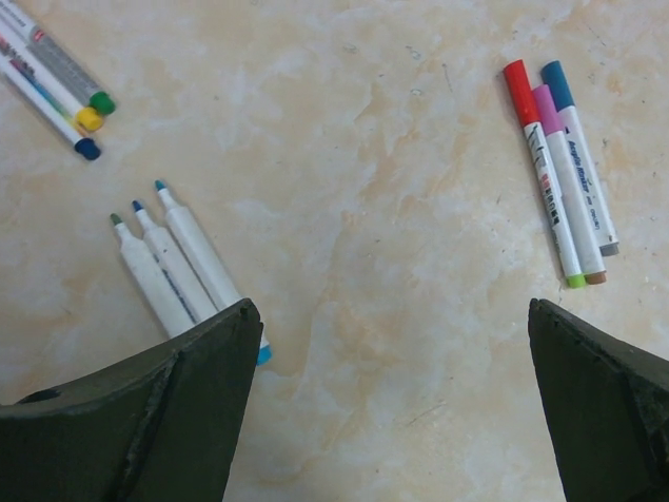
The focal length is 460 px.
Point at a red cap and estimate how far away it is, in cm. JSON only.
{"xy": [515, 71], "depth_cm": 27.1}
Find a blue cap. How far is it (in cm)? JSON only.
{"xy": [552, 71], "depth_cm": 27.6}
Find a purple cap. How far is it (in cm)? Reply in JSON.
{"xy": [552, 126], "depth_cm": 27.0}
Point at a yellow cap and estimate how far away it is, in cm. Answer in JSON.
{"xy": [90, 120], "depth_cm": 23.7}
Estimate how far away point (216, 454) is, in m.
0.112
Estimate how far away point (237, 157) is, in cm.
25.3
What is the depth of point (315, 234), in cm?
25.3
